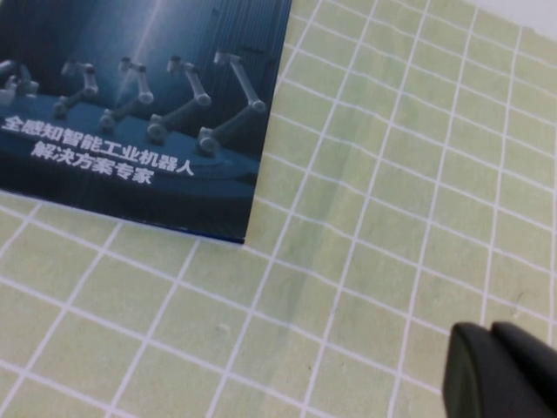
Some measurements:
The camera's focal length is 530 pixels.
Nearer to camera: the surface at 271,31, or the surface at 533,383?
the surface at 533,383
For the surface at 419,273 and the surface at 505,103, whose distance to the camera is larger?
the surface at 505,103
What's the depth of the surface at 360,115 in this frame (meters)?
0.423 m
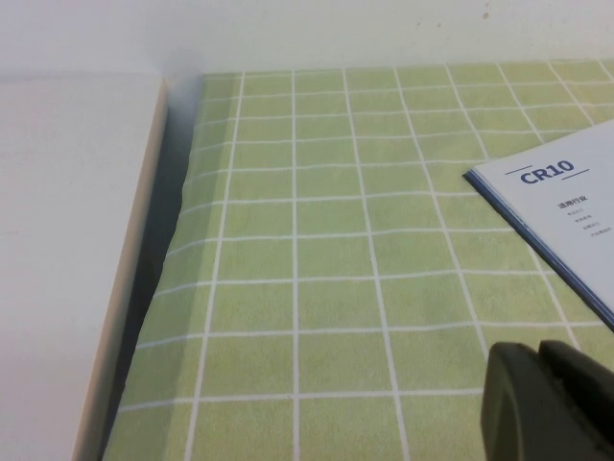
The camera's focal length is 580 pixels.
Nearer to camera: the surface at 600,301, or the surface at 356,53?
the surface at 600,301
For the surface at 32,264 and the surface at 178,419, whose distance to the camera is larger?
the surface at 32,264
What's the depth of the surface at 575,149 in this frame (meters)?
0.479 m
